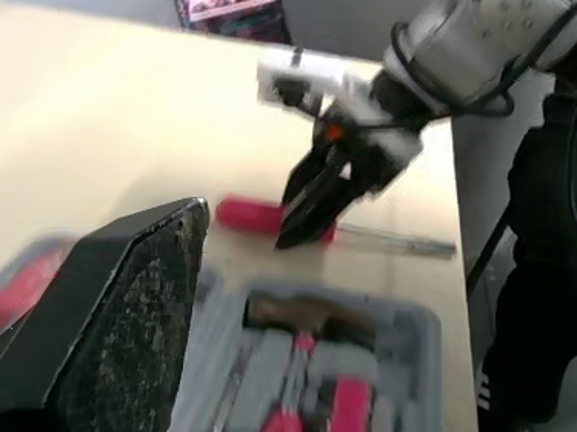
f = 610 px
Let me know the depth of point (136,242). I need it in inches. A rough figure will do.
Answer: about 3 in
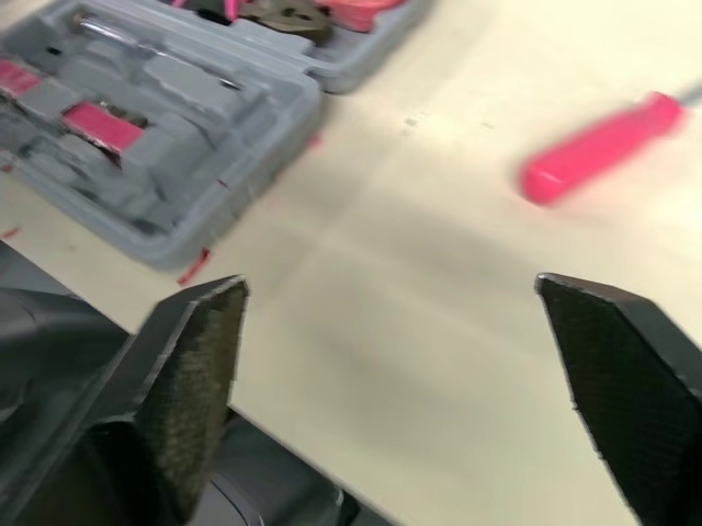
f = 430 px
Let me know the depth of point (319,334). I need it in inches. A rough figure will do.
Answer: about 7 in
